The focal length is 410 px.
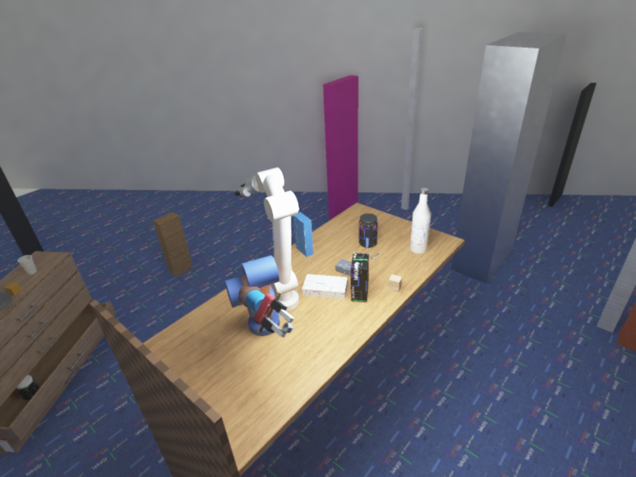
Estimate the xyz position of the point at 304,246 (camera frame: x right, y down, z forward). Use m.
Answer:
(-0.063, 0.034, 1.854)

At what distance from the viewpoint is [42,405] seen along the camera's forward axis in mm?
2130

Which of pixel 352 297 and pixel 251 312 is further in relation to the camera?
pixel 352 297

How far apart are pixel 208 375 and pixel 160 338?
275mm

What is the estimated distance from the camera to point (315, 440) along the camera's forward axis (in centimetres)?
206.3

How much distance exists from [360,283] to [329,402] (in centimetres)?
99.8

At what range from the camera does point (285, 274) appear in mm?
1497

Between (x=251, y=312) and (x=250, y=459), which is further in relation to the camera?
(x=251, y=312)

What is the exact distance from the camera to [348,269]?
5.696ft

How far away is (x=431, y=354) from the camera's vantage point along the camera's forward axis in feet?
8.11

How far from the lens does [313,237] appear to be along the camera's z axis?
2011 mm

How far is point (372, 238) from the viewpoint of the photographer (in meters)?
1.88

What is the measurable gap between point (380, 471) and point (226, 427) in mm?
1059

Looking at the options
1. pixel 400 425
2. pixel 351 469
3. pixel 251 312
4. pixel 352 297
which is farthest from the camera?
pixel 400 425

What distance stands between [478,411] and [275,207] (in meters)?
1.64

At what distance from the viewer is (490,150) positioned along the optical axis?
99.24 inches

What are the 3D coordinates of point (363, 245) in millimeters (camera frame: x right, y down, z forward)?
(211, 31, 1904)

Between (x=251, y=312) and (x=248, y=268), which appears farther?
(x=251, y=312)

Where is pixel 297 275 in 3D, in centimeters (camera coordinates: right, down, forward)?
(-8.7, 15.9, 176.9)

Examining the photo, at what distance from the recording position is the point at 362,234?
1874 mm

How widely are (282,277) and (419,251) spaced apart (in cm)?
68.3

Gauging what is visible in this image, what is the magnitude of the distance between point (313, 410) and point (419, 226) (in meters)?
1.15

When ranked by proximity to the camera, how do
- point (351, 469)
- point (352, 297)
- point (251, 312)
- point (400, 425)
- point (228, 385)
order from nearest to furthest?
point (228, 385)
point (251, 312)
point (352, 297)
point (351, 469)
point (400, 425)
